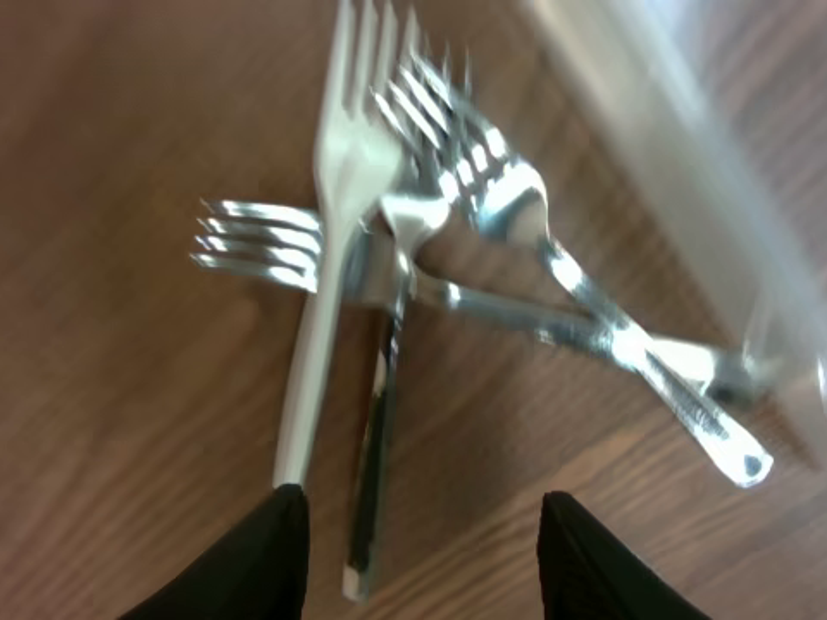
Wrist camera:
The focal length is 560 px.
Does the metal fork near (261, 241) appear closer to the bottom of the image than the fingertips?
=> no
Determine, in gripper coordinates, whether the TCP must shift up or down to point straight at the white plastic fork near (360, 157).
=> up
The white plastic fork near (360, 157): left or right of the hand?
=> left
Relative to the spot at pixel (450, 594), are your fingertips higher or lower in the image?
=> higher
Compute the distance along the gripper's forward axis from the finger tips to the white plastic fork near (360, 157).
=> roughly 4.3 inches
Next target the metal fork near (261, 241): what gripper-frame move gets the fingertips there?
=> 2.2 inches left, 0.4 inches up and 4.2 inches forward
